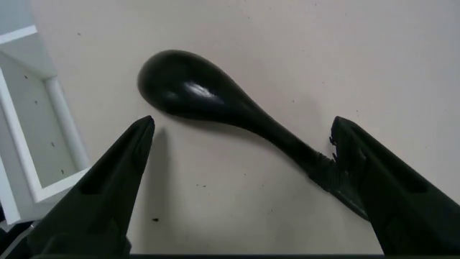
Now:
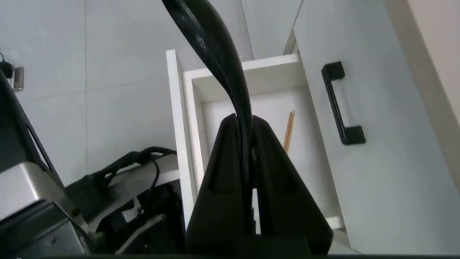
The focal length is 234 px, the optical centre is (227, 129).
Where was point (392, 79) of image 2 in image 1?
out of view
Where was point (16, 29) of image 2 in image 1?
out of view
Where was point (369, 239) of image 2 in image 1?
hidden
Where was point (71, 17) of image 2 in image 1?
out of view
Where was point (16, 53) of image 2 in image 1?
out of view
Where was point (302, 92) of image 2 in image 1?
hidden
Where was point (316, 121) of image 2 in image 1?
hidden
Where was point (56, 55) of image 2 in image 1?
out of view
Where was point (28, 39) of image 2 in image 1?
out of view
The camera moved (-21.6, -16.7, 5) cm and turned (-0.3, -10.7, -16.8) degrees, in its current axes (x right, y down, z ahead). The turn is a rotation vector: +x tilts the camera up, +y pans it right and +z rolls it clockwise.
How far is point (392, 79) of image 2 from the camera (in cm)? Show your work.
Match in image 1: out of view, so can't triangulate
Estimated depth ≈ 20.1 cm
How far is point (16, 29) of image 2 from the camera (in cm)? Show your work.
Match in image 1: out of view, so can't triangulate
Estimated depth ≈ 113.1 cm
